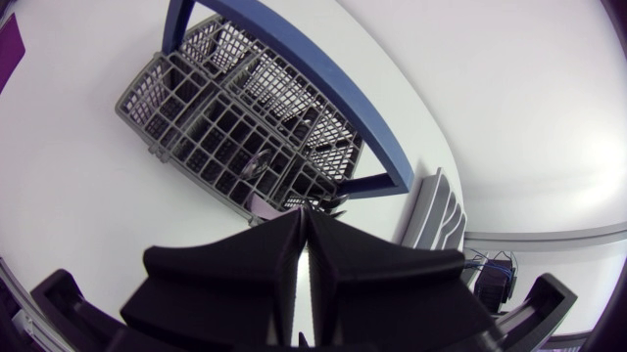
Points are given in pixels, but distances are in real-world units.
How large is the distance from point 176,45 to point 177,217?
0.202 metres

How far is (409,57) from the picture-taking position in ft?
1.648

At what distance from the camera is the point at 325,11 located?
0.421 m

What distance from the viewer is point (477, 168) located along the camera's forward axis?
2.188 feet

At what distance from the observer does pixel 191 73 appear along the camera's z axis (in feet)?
0.524

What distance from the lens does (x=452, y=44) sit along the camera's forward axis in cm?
39.9

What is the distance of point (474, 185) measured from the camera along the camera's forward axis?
29.32 inches

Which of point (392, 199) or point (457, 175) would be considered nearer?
point (392, 199)

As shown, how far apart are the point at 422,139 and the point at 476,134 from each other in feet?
0.789

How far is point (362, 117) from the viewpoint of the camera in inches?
4.44

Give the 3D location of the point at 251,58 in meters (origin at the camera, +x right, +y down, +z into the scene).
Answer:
(-0.051, -0.098, 0.194)

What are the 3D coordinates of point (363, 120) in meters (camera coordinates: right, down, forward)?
(0.031, -0.020, 0.113)

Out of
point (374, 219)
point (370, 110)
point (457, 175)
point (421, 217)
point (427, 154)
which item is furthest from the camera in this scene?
point (457, 175)

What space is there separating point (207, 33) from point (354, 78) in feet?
1.071

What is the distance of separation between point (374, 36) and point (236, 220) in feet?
1.777

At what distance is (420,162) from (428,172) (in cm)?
5.2

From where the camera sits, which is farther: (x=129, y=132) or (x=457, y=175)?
(x=457, y=175)

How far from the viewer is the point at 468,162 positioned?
675 mm

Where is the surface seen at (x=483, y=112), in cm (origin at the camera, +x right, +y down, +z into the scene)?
(53.2, -13.8, 49.0)

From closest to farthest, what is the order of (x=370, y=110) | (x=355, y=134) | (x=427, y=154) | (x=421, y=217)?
(x=370, y=110), (x=355, y=134), (x=421, y=217), (x=427, y=154)

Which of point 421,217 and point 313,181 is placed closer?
point 313,181

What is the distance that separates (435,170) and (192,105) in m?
0.632

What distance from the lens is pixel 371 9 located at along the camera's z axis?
437 mm
